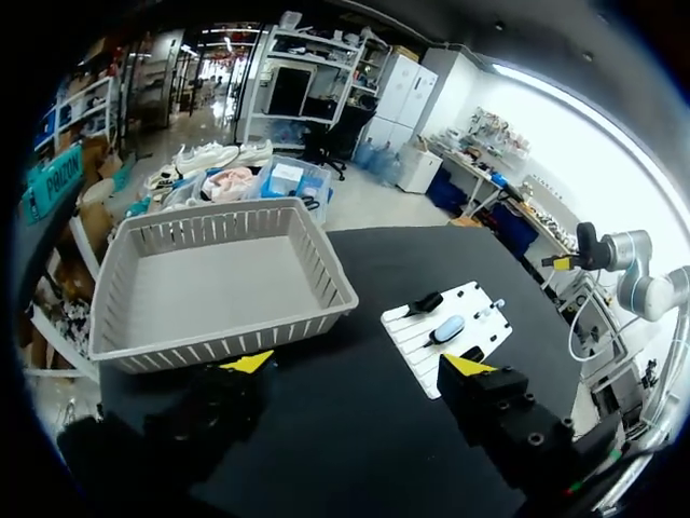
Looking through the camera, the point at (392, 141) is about 313.5cm away.
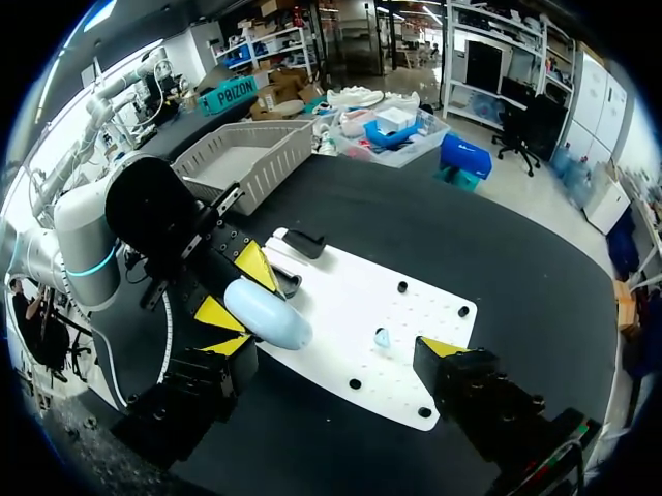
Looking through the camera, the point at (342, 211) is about 33.8cm away.
